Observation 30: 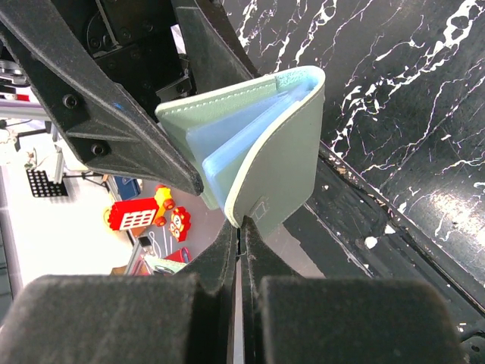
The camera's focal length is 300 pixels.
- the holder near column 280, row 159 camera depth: 5.5 inches
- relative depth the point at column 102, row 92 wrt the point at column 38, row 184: -94.1 inches
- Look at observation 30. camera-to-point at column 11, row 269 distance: 78.8 inches
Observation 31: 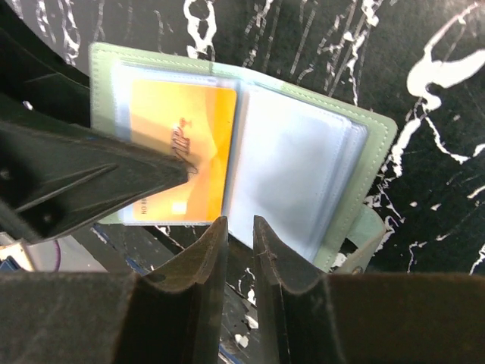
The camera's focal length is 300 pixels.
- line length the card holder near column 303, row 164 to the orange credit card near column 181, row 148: 2.6 inches
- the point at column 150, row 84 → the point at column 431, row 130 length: 5.0 inches
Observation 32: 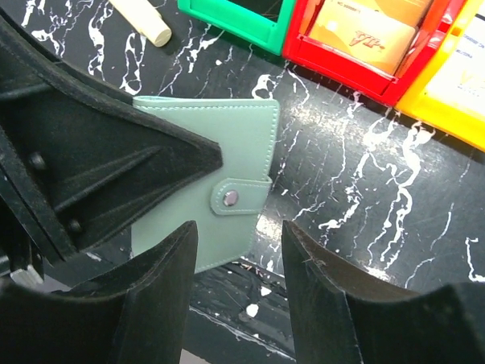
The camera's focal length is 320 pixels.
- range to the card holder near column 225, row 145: 6.4 inches
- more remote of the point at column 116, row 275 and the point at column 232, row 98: the point at column 232, row 98
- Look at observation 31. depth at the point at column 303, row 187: 6.2 inches
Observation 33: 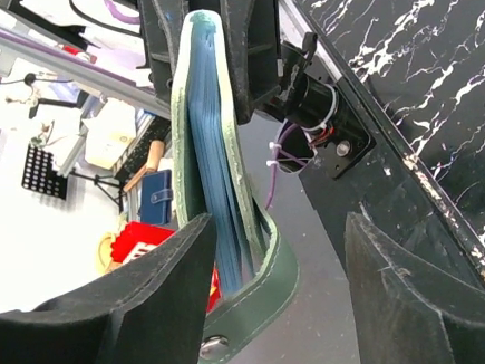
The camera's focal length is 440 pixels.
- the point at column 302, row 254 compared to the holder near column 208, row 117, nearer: the holder near column 208, row 117
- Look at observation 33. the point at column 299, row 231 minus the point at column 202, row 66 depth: 15.4 inches
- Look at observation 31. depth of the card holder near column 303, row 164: 6.0 inches
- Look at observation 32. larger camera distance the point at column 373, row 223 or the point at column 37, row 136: the point at column 373, row 223
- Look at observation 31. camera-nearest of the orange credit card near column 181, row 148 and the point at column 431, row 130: the point at column 431, row 130
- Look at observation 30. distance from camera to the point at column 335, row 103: 15.3 inches
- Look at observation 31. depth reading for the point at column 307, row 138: 5.8 inches
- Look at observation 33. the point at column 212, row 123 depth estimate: 5.5 inches
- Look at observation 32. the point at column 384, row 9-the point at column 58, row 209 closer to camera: the point at column 58, row 209
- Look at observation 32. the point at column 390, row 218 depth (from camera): 13.2 inches
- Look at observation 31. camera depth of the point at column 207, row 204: 7.3 inches
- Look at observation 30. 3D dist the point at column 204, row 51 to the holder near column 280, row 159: 3.2 inches
